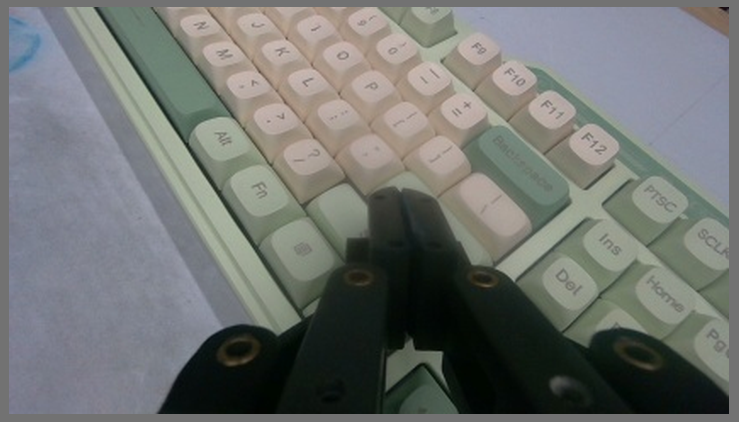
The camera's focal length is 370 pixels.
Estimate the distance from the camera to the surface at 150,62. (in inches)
5.2 in

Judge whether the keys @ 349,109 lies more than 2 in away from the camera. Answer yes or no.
yes

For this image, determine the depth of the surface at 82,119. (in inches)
5.8 in

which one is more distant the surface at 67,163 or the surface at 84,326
the surface at 67,163

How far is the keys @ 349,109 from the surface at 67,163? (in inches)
4.3 in

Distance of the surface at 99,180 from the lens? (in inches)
5.4 in

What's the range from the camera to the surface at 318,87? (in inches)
5.2 in

